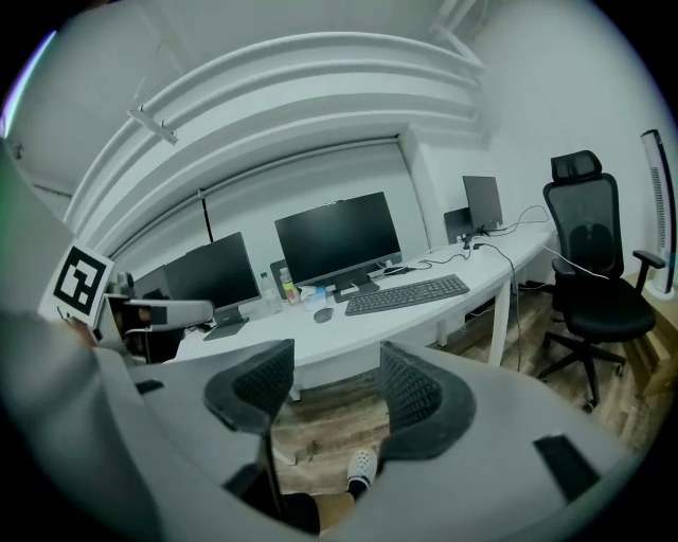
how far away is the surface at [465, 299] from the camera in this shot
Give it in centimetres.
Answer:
Roughly 42.2 centimetres.
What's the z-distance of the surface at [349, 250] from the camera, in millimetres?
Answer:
725 millimetres, roughly.
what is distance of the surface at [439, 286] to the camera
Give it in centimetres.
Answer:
Depth: 49.8 centimetres.
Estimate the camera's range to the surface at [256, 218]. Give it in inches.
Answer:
About 43.7 inches from the camera.
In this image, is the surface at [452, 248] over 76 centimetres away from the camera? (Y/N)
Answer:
Y
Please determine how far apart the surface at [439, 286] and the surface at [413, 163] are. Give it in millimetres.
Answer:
They're about 1145 millimetres apart.
